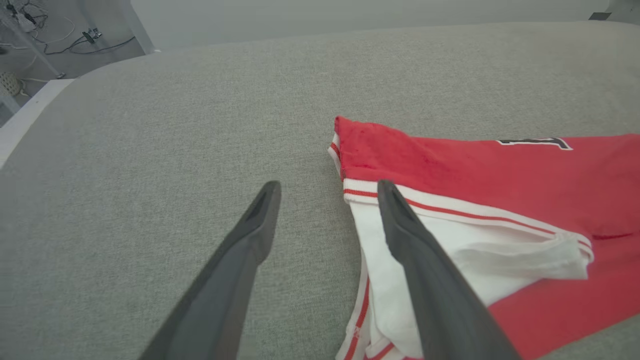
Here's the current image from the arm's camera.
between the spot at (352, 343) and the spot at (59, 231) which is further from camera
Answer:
the spot at (59, 231)
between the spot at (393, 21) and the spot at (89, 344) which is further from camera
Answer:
the spot at (393, 21)
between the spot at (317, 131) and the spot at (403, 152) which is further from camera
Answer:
the spot at (317, 131)
